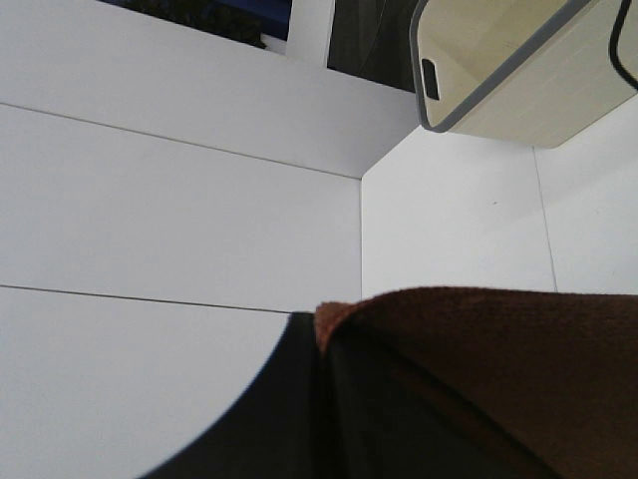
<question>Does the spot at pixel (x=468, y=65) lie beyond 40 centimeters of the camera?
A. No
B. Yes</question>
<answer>B</answer>
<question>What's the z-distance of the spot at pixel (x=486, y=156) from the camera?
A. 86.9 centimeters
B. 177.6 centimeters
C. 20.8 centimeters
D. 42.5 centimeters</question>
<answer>A</answer>
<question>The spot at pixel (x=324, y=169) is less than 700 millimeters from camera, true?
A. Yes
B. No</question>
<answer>B</answer>
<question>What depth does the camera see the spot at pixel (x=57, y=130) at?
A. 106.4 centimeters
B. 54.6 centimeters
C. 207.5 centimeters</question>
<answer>A</answer>
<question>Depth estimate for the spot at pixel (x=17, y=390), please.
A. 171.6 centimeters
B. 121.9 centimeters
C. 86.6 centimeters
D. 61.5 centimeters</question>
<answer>C</answer>
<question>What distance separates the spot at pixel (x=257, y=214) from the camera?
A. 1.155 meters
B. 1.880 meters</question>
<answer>A</answer>
